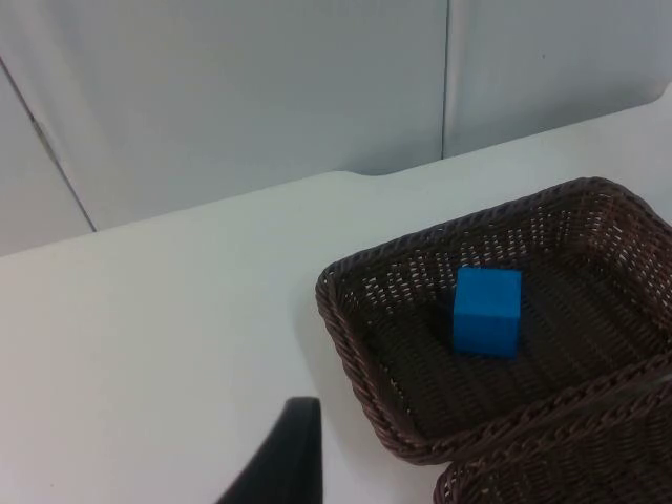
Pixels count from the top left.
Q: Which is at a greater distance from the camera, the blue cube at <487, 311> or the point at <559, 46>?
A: the point at <559, 46>
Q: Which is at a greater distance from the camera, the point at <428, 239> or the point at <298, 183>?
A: the point at <298, 183>
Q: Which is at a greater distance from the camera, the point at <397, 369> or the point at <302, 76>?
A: the point at <302, 76>
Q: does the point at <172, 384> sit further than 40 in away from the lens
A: no
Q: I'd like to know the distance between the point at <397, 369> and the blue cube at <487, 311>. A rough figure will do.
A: 4 in
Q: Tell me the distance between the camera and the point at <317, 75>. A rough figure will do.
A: 25 in
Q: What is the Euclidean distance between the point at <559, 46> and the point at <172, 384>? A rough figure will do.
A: 21 in
